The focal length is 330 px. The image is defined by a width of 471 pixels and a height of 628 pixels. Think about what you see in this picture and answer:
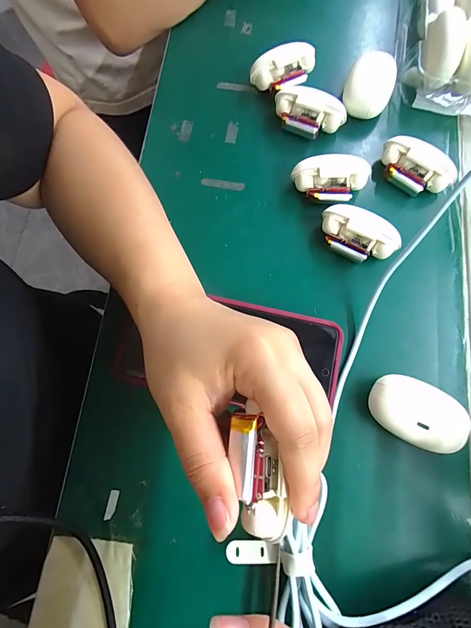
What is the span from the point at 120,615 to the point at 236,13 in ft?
1.79

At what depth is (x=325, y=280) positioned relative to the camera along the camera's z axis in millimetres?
283

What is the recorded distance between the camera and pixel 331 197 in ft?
0.94

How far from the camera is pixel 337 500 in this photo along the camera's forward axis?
23.8 centimetres

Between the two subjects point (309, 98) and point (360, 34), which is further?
point (360, 34)

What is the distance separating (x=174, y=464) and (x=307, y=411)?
15.0 centimetres

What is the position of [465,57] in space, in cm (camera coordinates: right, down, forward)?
(20.2, -22.5, 28.7)

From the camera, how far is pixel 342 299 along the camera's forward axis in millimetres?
279

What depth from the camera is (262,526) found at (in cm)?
14.2

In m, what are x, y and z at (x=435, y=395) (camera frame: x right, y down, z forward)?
(0.141, 0.058, 0.231)

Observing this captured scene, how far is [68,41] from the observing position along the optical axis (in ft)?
1.42

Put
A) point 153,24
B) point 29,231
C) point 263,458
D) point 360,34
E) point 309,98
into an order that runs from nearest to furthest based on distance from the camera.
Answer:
1. point 263,458
2. point 309,98
3. point 153,24
4. point 360,34
5. point 29,231

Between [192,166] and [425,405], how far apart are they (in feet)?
0.91

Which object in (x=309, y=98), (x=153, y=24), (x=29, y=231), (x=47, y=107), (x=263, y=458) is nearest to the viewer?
(x=263, y=458)

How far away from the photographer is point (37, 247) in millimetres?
1069

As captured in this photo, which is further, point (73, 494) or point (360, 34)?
point (360, 34)

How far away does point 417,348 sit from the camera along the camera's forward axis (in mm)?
262

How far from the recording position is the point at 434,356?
260mm

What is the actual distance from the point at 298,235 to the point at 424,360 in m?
0.14

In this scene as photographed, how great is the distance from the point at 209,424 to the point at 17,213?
124.6 centimetres

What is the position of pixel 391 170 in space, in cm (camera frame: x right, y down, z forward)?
(13.6, -12.5, 28.6)

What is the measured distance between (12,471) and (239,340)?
174mm
